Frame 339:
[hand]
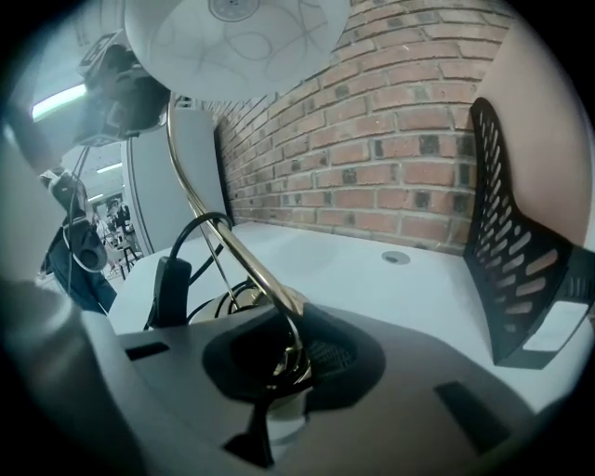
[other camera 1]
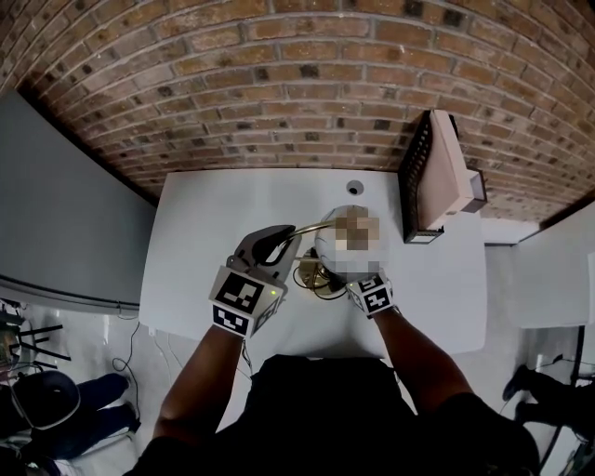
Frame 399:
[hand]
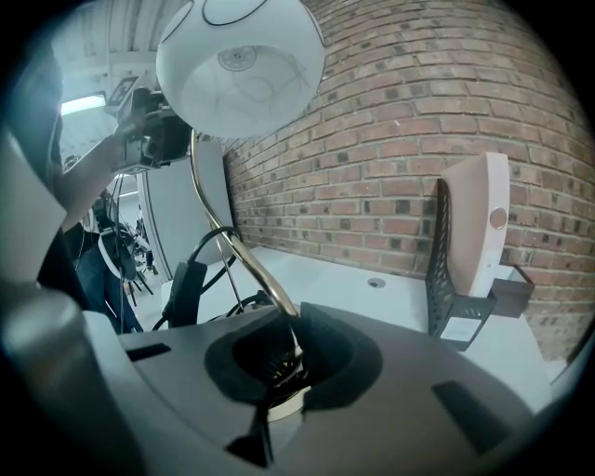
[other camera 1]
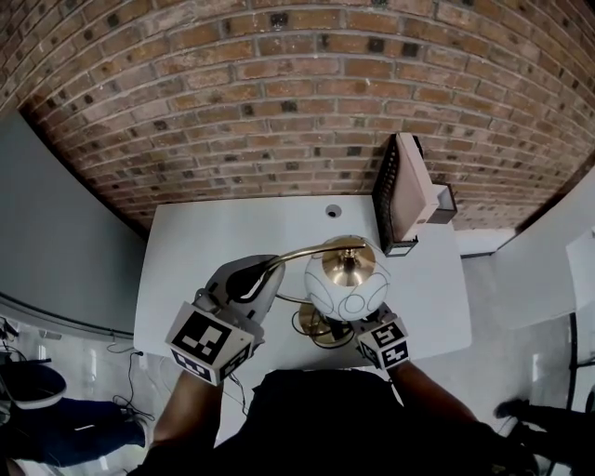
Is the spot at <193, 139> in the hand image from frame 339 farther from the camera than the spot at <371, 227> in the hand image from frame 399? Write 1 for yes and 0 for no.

1

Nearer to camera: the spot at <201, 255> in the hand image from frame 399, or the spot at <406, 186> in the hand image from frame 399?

the spot at <406, 186> in the hand image from frame 399

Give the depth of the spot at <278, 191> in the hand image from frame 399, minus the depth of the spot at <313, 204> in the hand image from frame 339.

8.7 in

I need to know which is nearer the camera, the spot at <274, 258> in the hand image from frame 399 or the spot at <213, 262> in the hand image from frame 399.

the spot at <274, 258> in the hand image from frame 399

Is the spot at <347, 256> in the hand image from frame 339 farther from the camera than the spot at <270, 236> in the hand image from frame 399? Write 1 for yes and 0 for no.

0

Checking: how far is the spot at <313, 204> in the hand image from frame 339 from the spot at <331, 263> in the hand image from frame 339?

9.2 in

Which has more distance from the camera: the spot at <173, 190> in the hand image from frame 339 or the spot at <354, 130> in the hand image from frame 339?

the spot at <173, 190> in the hand image from frame 339

